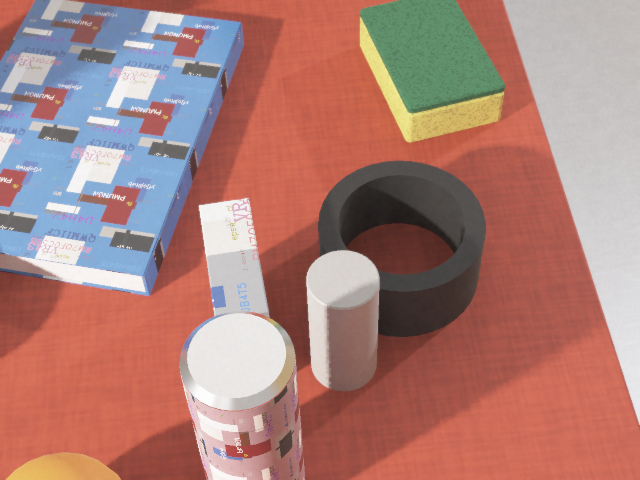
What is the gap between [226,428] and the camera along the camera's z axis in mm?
489

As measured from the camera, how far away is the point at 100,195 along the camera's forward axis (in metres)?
0.696

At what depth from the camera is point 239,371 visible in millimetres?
482

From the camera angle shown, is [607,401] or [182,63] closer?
[607,401]

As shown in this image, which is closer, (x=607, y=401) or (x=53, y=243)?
(x=607, y=401)

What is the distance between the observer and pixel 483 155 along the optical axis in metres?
0.738

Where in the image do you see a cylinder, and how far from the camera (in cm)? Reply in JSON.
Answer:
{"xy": [343, 319], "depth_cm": 56.7}

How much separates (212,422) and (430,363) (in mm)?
188

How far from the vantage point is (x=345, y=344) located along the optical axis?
586 mm

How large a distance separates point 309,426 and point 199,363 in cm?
14.7

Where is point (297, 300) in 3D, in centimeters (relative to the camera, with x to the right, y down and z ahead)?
(-1.4, 3.8, 66.8)

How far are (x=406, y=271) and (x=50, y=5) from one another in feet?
1.154

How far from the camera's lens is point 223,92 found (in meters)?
0.774

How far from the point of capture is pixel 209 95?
74.9cm

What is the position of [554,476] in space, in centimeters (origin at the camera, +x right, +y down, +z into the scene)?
(12.9, 13.0, 59.2)

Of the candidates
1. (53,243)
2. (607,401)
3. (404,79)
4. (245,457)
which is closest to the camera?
(245,457)

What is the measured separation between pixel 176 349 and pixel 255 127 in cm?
18.8

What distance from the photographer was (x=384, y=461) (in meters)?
0.600
